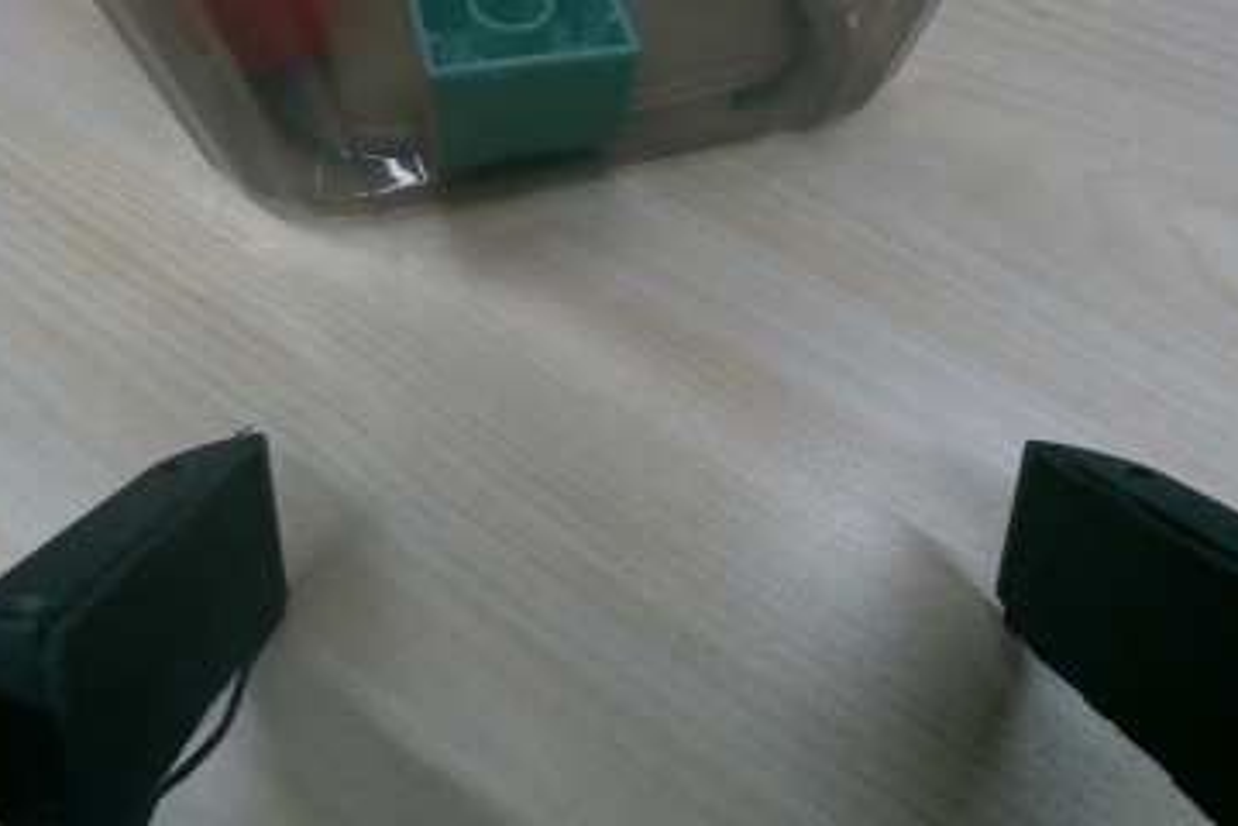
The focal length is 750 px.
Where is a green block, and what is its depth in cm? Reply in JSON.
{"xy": [531, 60], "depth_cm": 10.1}
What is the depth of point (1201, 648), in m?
0.061
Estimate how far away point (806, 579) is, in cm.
9.9
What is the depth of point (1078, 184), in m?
0.133
